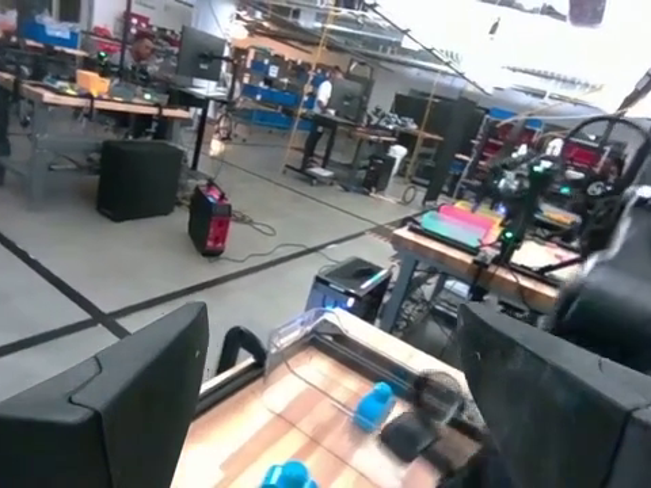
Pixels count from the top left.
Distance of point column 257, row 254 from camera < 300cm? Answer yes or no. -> no
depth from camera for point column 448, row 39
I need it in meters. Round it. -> The camera is 5.42m from point column 448, row 39.
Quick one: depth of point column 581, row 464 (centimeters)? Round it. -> Roughly 7cm.
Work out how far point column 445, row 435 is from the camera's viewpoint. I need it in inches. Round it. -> Estimated at 27in.
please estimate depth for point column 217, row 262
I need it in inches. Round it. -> Roughly 126in.
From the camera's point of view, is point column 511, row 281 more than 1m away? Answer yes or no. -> yes
